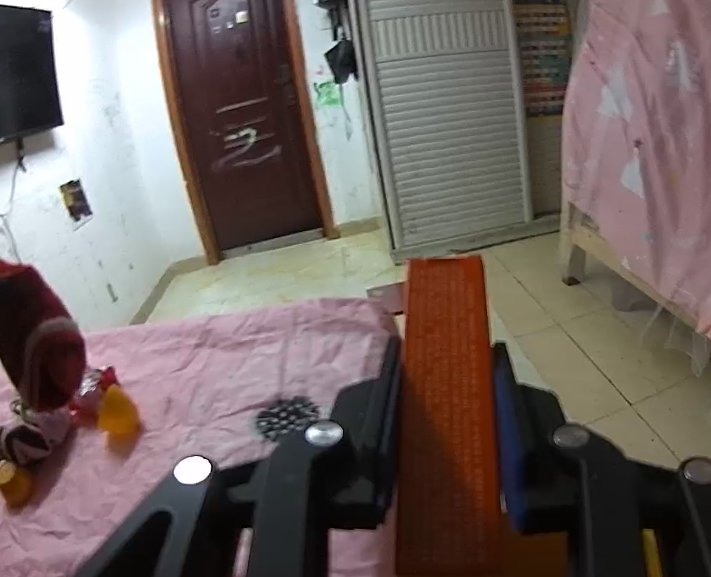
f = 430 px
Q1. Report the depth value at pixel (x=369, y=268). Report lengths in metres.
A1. 2.310 m

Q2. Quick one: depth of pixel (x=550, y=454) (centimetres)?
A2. 7.3 cm

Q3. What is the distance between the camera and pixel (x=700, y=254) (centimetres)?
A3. 89.9 cm

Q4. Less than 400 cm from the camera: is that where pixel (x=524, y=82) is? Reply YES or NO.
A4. YES

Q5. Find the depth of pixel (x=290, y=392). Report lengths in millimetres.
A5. 334 mm

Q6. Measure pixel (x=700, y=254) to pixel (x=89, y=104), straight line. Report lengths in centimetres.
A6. 276.6 cm

